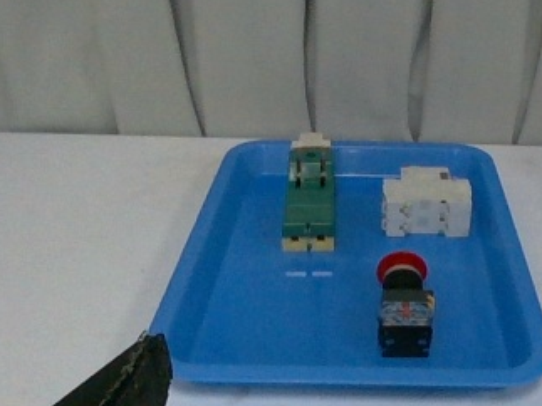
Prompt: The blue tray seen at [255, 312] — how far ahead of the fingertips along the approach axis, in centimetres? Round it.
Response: The blue tray seen at [255, 312] is 31 cm ahead.

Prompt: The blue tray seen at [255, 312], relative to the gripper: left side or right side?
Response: From what I can see, left.

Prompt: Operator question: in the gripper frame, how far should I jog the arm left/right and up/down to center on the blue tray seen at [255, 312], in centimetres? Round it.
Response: The in-plane displacement from the gripper axis to the blue tray seen at [255, 312] amounts to 9 cm left and 25 cm down.

